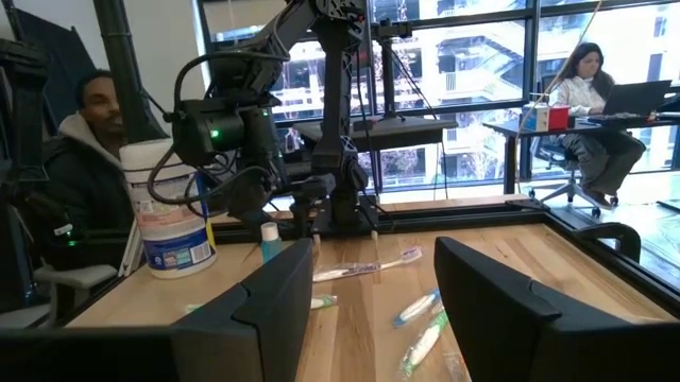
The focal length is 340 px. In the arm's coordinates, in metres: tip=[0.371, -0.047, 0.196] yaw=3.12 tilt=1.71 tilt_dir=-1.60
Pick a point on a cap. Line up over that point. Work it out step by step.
Cap: at (268, 228)
Spot straight below the gripper: below the image
Gap right in the image ≈ -0.132 m
Gap up in the image ≈ 0.367 m
Image right, in the arm's axes = (cos(yaw), sin(yaw)) = (cos(3.12), sin(3.12)) = (-1.000, 0.022)
Image up, in the arm's axes = (-sin(yaw), cos(yaw)) = (-0.022, -1.000)
Move = gap right × image right + gap up × image up = -0.132 × (-1.000, 0.022) + 0.367 × (-0.022, -1.000) = (0.124, -0.370) m
Goal = tip + move = (0.371, -0.047) + (0.124, -0.370) = (0.495, -0.417) m
Distance to move = √(0.124² + (-0.370)²) = 0.390 m
Already lined up (within 0.02 m)? 0.390 ≥ 0.02, so no
